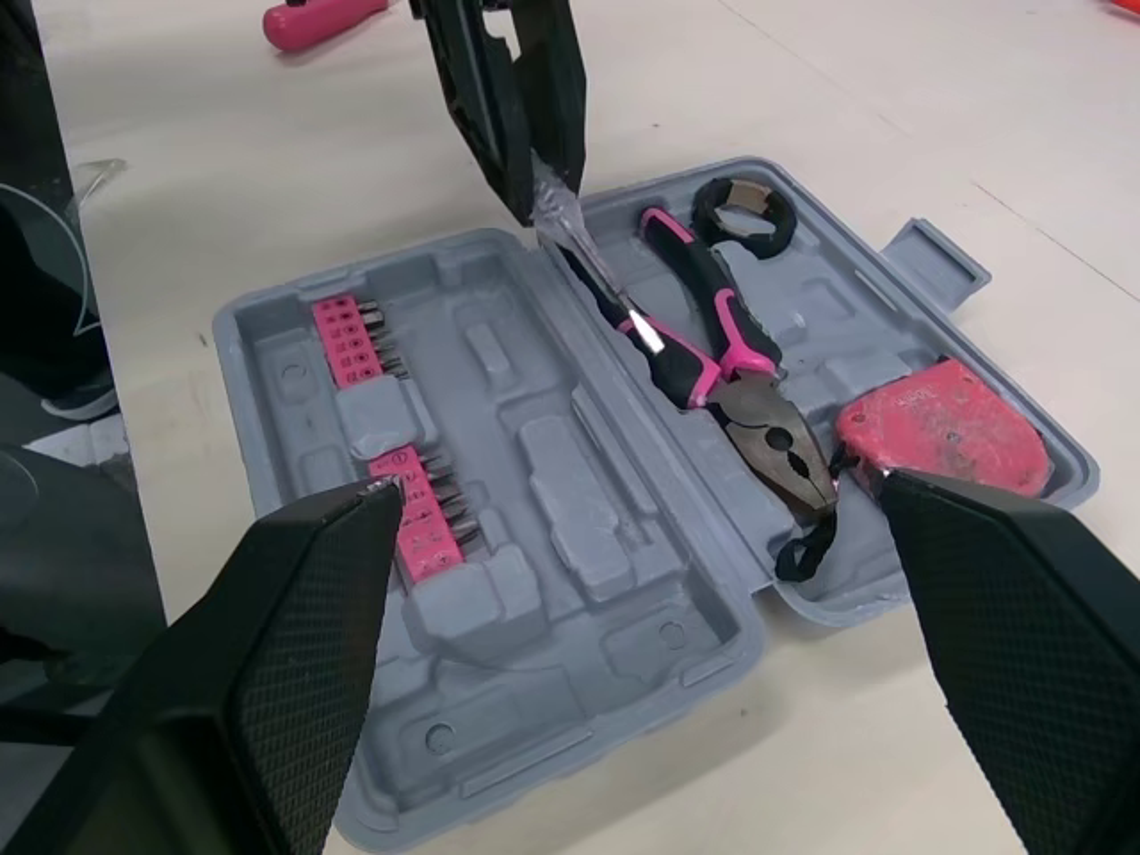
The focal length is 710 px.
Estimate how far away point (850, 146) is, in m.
0.363
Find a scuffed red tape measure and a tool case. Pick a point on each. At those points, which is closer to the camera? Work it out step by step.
Scuffed red tape measure: at (939, 423), depth ~ 23.4 cm
Tool case: at (595, 613), depth ~ 20.3 cm
Depths: 20.3 < 23.4
Closer to the camera: tool case
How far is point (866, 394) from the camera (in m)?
0.247
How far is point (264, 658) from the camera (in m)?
0.061
